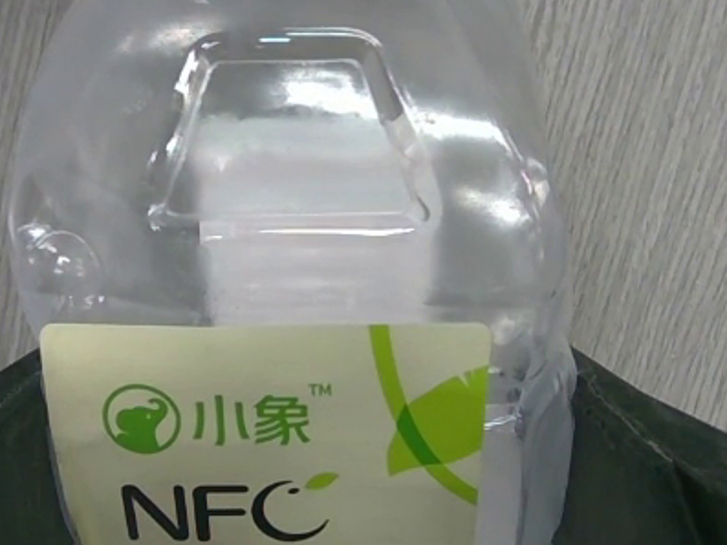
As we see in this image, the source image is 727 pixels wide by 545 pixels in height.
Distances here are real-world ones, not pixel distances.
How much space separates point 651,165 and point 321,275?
0.170 metres

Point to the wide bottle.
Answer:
(281, 172)

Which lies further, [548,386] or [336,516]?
[548,386]

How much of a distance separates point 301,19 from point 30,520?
7.3 cm

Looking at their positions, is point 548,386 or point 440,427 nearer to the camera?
point 440,427

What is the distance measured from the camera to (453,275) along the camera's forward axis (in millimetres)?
88

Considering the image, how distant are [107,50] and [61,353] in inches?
1.39

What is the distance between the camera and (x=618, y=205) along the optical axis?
23.2 cm

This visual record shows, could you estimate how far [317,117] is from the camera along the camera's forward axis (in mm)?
86

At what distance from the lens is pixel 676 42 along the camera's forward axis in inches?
8.86

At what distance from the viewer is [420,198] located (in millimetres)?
87

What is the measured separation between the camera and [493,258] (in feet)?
0.293

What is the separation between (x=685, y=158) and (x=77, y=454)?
0.192 metres

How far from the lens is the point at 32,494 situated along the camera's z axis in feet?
0.338

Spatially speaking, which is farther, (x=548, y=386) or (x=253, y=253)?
(x=548, y=386)

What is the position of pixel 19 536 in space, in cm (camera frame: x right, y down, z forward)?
(-4.4, 3.4, 9.9)

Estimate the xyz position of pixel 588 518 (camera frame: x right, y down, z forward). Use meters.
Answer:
(0.030, 0.033, 0.108)

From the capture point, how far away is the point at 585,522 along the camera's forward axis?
109 millimetres
